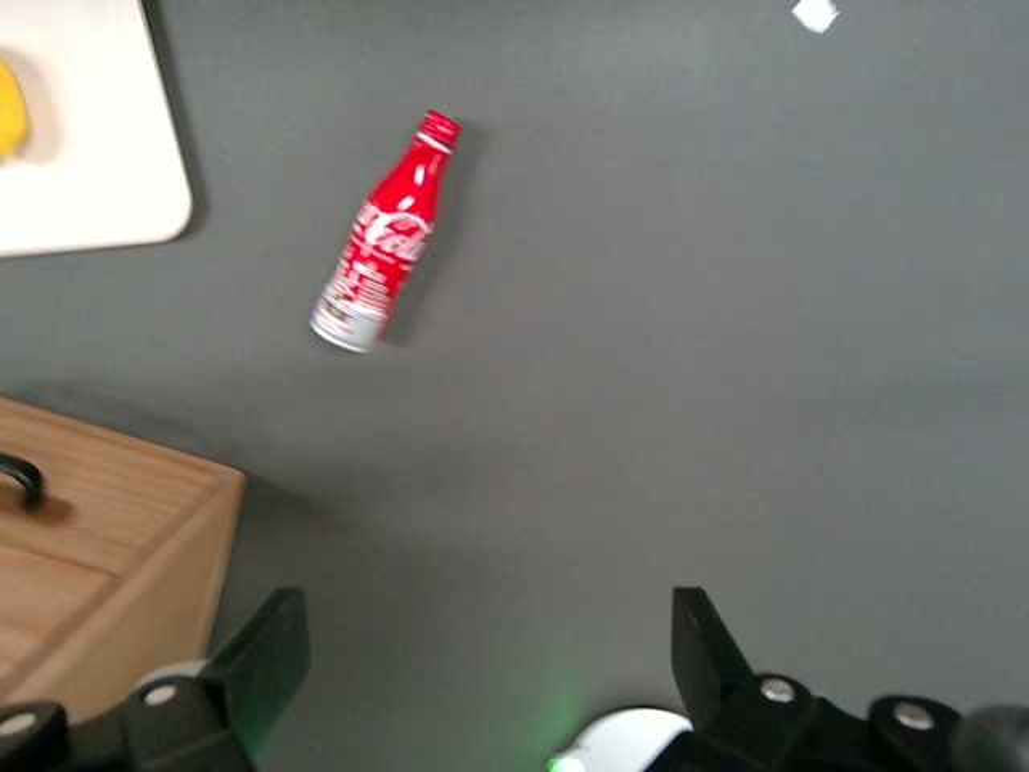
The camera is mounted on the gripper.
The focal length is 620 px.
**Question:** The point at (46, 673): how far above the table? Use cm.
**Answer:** 24.2 centimetres.

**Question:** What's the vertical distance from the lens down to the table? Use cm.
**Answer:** 51.3 centimetres.

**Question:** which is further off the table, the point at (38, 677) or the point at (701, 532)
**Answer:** The point at (38, 677).

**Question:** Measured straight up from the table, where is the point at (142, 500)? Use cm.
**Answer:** 8.1 centimetres.

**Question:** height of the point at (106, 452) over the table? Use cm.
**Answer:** 3.5 centimetres.

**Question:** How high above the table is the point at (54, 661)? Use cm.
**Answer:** 23.4 centimetres.

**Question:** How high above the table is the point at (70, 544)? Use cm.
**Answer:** 14.8 centimetres.

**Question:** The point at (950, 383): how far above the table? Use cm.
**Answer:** 0.0 centimetres.

